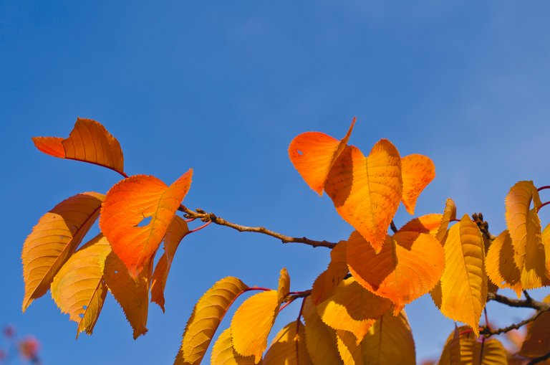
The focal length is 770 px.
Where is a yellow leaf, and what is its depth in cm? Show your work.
Position in the image: (465, 275)
Edge pixels: (465, 214), (476, 335)
Apparent size = sqrt((476 - 465)^2 + (335 - 214)^2) = 121 px
Actual size: about 8.0 cm
Depth = focal length * actual size / apparent size = 770 * 8.0 / 121 = 50.9 cm
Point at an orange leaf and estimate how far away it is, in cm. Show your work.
Position in the image: (56, 241)
Edge pixels: (23, 311), (89, 192)
Apparent size = sqrt((89 - 23)^2 + (311 - 192)^2) = 136 px
Actual size: about 9.9 cm
Depth = focal length * actual size / apparent size = 770 * 9.9 / 136 = 56.1 cm
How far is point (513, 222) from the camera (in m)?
0.518
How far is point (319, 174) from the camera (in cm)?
48.8
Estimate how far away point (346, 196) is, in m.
0.479
